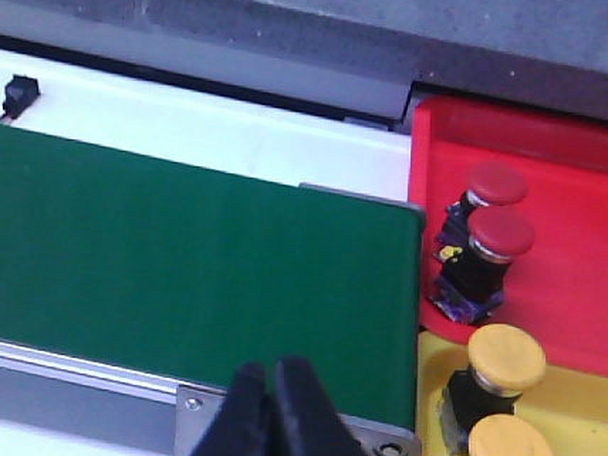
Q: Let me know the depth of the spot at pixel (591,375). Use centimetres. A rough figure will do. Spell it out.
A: forty centimetres
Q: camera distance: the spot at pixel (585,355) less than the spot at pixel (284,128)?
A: yes
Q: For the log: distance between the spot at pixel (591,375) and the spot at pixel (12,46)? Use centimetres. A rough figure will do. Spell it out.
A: fifty-two centimetres
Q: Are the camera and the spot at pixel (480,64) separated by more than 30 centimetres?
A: yes
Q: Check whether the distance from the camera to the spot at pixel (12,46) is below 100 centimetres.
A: yes
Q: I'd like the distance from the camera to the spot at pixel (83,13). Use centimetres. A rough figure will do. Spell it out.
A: fifty-six centimetres
